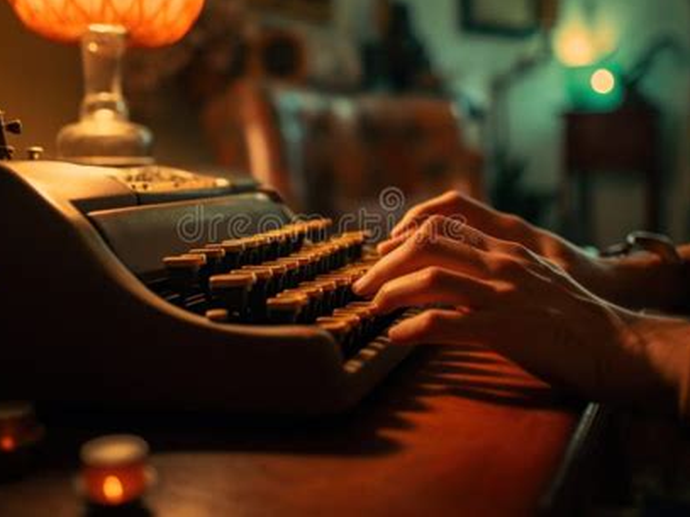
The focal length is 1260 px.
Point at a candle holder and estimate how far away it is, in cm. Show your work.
Position in the image: (116, 470)
Edges: (78, 487), (148, 455)
Span in pixels = sqrt((148 - 78)^2 + (487 - 455)^2) = 77 px
True span ≈ 4.5 cm
Distance from the camera = focal length * true span / span in pixels = 1260 * 4.5 / 77 = 73.6 cm
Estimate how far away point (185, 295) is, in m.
0.945
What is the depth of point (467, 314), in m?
0.910
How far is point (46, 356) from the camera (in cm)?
89.4
